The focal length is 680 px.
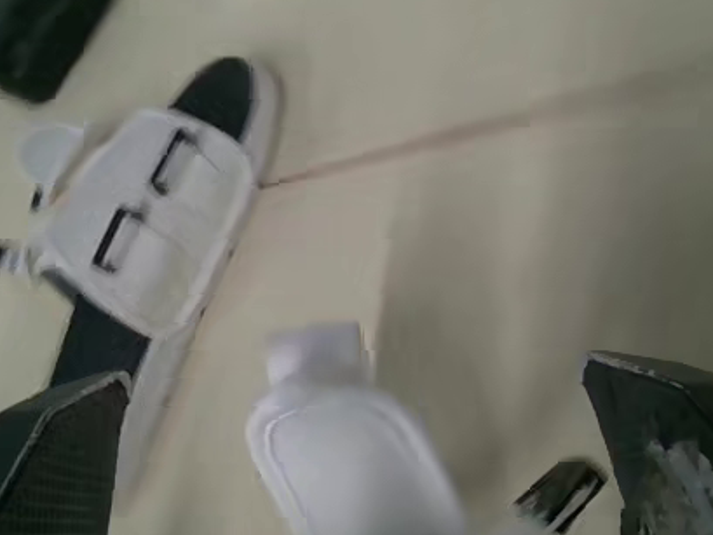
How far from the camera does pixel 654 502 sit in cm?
8.3

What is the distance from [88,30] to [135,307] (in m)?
0.33

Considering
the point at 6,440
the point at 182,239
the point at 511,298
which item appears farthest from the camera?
the point at 182,239

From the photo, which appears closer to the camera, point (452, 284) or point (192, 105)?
point (452, 284)

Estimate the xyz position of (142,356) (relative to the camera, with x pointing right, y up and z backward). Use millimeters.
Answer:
(-102, -43, -316)

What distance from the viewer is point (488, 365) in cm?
22.7

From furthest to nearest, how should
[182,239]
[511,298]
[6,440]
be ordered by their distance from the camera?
[182,239] > [511,298] > [6,440]

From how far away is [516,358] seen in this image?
0.22 m

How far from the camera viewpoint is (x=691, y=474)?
0.07m

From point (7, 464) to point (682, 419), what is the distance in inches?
2.84

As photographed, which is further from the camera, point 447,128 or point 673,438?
point 447,128

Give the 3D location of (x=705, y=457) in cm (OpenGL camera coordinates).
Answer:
(3.7, -2.0, -7.3)

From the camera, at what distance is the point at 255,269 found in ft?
1.06

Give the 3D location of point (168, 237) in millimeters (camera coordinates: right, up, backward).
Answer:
(-87, 13, -309)

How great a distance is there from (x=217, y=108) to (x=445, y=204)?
15.6 centimetres

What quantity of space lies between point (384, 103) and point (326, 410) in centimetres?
18.6

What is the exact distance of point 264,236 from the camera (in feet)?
1.07

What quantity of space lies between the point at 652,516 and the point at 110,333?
302 mm

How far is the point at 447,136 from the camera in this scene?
277 millimetres

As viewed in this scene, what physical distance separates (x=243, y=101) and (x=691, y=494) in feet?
1.01

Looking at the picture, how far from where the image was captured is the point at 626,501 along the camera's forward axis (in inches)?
3.59

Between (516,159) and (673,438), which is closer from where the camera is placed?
(673,438)

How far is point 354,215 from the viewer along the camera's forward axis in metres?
0.29
